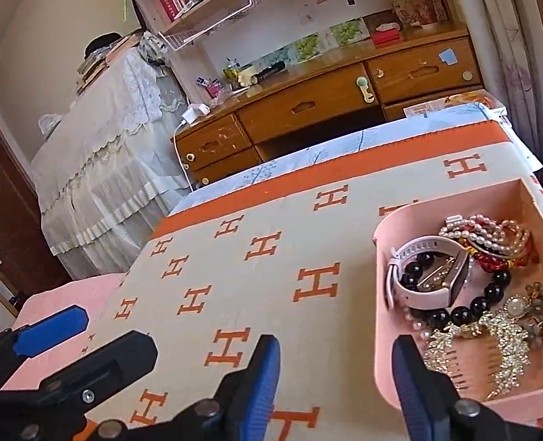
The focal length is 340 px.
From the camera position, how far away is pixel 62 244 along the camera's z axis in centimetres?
208.9

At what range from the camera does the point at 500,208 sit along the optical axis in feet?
0.767

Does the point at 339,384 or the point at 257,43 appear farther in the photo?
the point at 257,43

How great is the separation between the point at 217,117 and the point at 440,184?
1.044 m

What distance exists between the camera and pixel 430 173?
36.8cm

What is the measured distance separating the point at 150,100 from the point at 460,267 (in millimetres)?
1523

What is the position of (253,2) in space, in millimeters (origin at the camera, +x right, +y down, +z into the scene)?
(-115, -882, 1156)

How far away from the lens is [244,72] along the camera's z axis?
149.6cm

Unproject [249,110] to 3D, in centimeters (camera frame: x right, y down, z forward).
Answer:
(-9.0, -40.1, 118.7)

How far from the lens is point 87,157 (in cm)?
163.4

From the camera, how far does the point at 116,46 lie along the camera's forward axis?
1.399 metres

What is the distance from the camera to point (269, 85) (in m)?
1.214

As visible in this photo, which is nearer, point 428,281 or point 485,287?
point 485,287

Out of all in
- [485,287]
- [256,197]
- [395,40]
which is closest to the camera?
[485,287]

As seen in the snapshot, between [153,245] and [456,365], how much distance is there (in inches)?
23.57

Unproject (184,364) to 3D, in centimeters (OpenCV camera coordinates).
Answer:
(-9.7, 14.7, 32.4)

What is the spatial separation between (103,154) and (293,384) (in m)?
1.655

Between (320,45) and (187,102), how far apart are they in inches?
27.08

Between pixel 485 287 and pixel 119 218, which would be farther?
pixel 119 218

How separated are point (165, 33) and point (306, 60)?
0.676m

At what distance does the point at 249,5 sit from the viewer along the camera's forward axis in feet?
3.751

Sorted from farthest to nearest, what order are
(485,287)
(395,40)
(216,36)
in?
(216,36) > (395,40) > (485,287)

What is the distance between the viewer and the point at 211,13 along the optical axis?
137.0 centimetres
